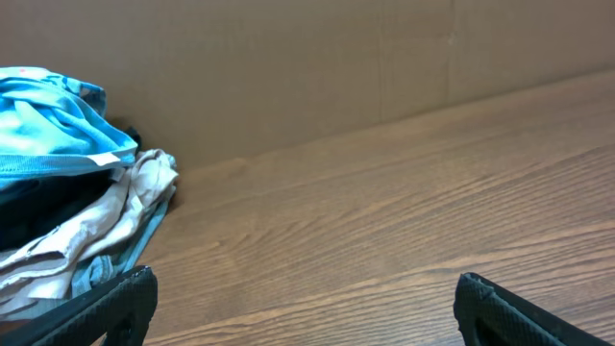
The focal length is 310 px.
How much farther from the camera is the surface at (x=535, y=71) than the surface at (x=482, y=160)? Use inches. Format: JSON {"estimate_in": 7.7}
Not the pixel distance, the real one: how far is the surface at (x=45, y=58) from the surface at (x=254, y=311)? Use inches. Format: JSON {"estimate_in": 19.6}
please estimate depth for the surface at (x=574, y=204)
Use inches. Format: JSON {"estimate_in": 13.4}
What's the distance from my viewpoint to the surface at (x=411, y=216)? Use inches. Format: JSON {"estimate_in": 14.7}
